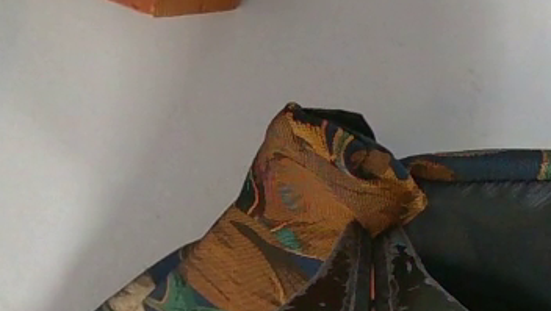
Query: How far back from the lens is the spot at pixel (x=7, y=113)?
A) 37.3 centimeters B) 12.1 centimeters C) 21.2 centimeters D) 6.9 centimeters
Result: A) 37.3 centimeters
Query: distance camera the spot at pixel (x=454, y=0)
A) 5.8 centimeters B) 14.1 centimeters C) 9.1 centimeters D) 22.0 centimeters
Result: D) 22.0 centimeters
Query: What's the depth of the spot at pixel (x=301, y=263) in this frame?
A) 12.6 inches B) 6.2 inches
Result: B) 6.2 inches
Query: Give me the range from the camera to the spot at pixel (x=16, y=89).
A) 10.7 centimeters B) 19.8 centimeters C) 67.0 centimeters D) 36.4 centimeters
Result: D) 36.4 centimeters
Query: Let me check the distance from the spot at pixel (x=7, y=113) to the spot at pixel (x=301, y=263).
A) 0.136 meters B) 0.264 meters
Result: B) 0.264 meters
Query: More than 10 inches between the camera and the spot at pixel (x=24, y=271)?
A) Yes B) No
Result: A) Yes
